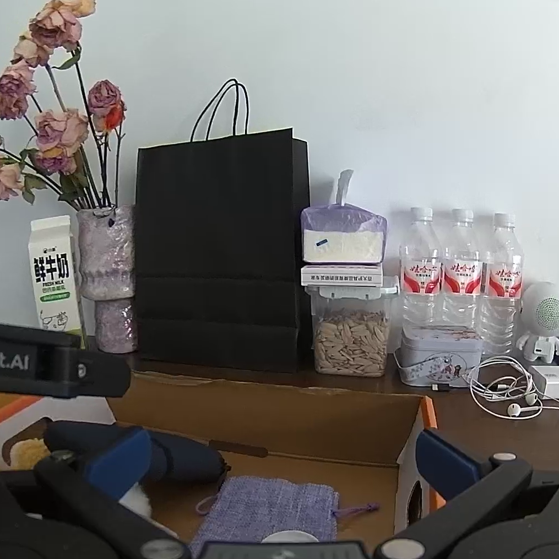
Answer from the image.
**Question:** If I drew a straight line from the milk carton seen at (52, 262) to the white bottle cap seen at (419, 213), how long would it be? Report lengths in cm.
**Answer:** Looks like 56.5 cm.

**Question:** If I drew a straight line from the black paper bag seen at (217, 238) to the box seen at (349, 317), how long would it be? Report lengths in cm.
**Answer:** Looks like 20.9 cm.

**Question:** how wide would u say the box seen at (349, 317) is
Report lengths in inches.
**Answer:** I'd put it at 4.0 in.

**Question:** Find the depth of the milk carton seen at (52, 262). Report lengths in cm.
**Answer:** Approximately 56.9 cm.

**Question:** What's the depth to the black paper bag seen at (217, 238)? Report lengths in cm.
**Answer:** I'd estimate 54.9 cm.

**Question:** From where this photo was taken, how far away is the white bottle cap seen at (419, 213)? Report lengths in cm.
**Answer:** Around 54.9 cm.

